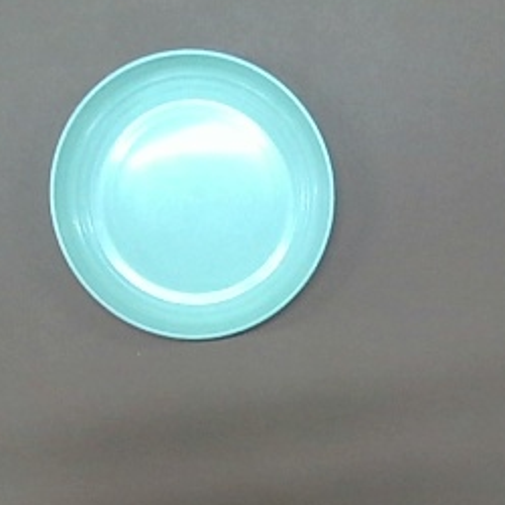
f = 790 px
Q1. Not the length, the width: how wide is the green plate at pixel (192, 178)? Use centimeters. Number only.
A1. 19.6

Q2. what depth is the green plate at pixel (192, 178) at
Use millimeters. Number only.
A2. 559

